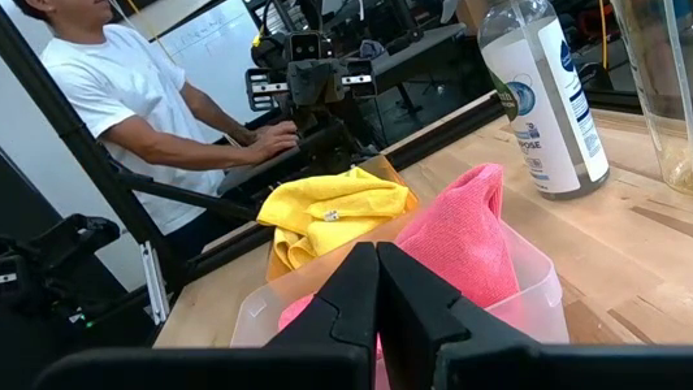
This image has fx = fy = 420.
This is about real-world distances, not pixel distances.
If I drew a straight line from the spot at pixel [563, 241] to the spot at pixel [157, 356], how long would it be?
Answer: 41.5 centimeters.
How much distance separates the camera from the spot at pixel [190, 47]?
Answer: 342.6 centimeters.
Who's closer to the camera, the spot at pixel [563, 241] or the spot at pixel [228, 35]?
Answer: The spot at pixel [563, 241].
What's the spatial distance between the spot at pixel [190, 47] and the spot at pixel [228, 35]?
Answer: 32.5 centimeters.
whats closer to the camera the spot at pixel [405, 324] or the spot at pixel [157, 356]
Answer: The spot at pixel [157, 356].
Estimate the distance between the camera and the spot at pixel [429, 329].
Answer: 6.4 centimeters.
